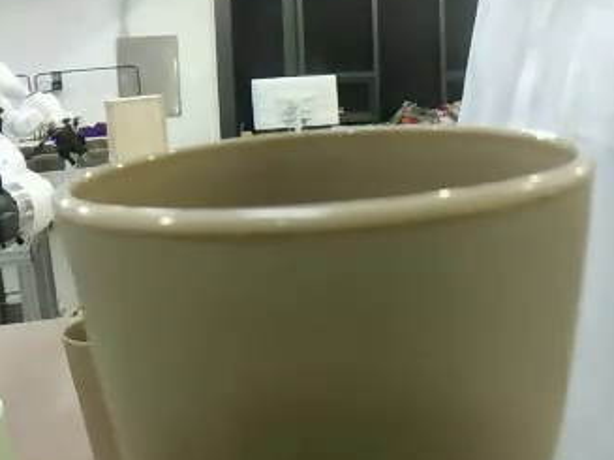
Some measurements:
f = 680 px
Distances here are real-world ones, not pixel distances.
The spot at pixel 577,230 lies at a distance from the spot at pixel 552,106 of about 54.3 cm.
Of the spot at pixel 308,181 and the spot at pixel 552,106, the one nearer the lens is the spot at pixel 308,181.
From where the picture was taken, the spot at pixel 350,2 is about 633.2 cm away.
The spot at pixel 577,230 sits 7.6 cm from the camera.
